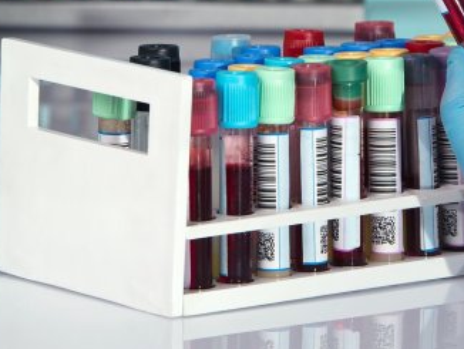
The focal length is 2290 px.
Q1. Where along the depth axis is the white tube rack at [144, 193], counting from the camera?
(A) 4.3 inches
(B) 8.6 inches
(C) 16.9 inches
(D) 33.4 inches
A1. (D) 33.4 inches

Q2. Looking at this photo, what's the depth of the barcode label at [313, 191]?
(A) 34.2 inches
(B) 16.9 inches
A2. (A) 34.2 inches

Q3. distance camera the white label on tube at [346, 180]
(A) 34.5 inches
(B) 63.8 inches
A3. (A) 34.5 inches

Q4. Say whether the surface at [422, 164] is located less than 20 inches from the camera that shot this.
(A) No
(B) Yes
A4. (A) No

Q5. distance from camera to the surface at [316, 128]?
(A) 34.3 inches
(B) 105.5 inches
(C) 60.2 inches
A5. (A) 34.3 inches

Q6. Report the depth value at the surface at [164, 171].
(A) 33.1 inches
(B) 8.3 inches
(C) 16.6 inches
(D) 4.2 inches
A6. (A) 33.1 inches

